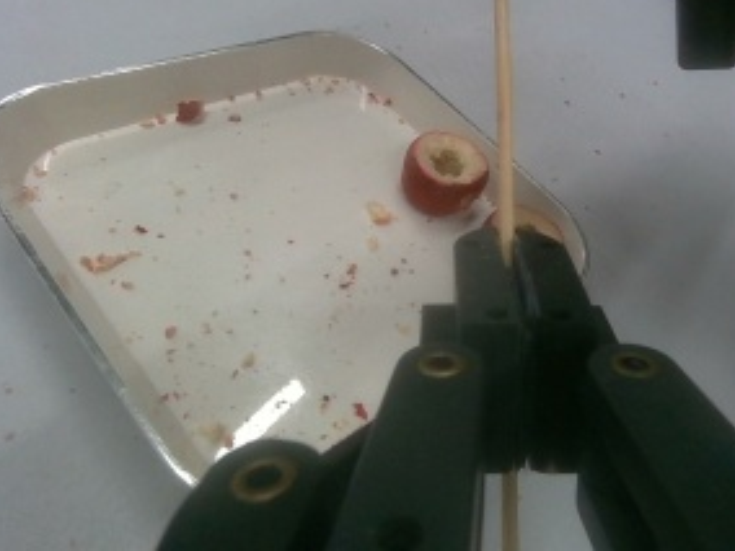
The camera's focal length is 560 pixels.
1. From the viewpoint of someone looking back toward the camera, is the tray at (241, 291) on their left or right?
Right
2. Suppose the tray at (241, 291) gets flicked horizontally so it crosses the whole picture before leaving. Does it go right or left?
Right
